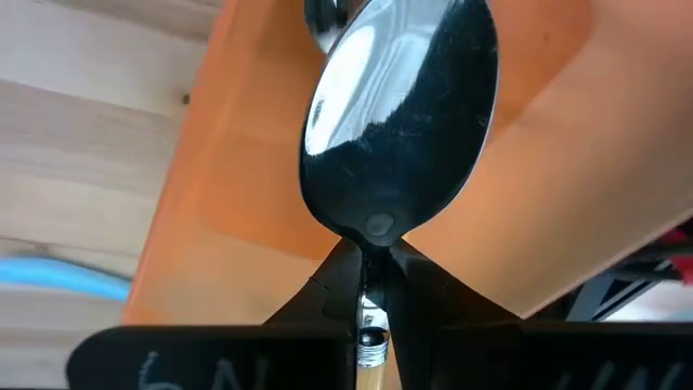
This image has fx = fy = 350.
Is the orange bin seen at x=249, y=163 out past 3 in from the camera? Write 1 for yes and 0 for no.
1
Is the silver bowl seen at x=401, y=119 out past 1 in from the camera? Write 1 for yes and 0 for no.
1
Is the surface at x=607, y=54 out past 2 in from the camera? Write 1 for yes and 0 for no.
1
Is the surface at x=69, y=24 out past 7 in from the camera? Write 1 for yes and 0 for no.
0
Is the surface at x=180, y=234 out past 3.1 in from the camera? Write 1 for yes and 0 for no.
1
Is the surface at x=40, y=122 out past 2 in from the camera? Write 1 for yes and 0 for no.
1
